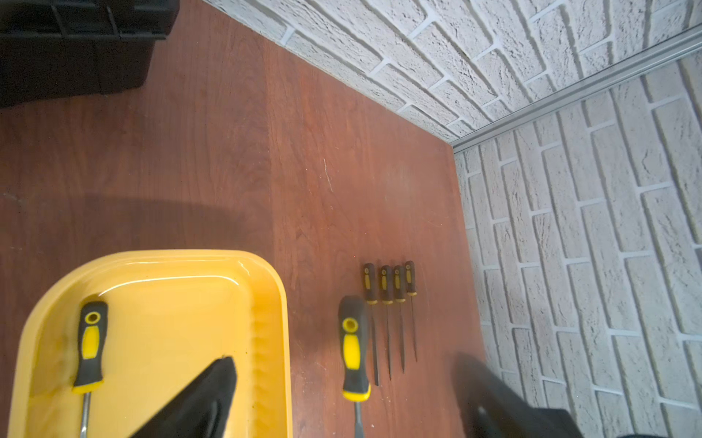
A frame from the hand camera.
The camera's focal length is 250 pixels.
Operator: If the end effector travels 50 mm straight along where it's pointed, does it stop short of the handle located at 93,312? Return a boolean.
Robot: True
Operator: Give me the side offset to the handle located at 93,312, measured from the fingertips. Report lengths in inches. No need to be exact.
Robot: Left 8 in.
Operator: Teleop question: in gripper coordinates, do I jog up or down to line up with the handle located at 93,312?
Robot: Down.
